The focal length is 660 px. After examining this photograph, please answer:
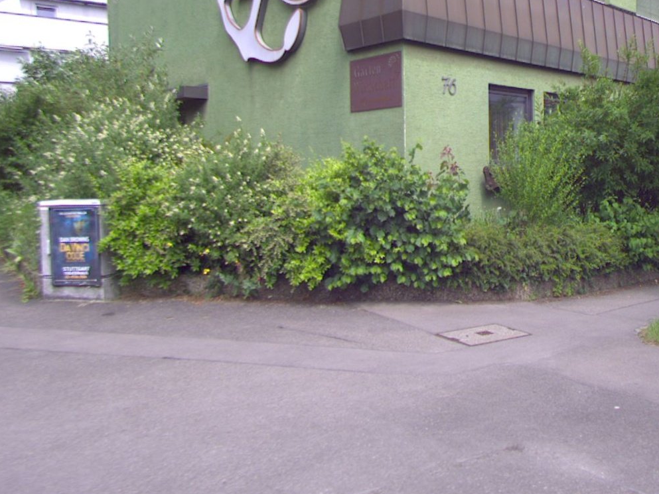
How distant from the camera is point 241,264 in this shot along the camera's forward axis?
7.37 m

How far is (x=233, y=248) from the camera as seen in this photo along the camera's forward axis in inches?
303

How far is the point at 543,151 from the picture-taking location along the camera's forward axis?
28.1 feet

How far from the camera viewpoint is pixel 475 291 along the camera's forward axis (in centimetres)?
772

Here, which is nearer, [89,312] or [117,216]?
[89,312]

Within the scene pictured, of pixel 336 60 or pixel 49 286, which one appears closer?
pixel 49 286

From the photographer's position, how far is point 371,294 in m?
7.79

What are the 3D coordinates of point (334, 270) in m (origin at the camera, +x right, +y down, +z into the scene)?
(0.07, 0.26, 7.75)

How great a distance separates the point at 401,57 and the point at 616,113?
3204 mm

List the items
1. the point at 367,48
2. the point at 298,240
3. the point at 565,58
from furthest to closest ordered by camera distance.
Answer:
the point at 565,58
the point at 367,48
the point at 298,240

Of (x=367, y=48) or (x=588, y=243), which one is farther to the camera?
(x=367, y=48)

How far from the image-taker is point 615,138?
8.55 m

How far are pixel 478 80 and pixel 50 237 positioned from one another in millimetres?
6675

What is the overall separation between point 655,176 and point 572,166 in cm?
130

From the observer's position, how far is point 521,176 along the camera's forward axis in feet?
27.4

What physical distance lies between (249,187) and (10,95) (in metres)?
8.08

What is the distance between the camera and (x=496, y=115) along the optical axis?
11669mm

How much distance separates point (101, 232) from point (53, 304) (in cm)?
93

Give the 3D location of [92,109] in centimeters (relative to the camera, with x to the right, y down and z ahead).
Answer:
(-323, -186, 959)

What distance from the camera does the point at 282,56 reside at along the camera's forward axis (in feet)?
39.1

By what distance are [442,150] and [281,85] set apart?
11.6ft

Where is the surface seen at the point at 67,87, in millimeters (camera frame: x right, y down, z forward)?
(-4240, -2542, 11380)

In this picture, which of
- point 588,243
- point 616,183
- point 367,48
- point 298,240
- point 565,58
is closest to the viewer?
point 298,240
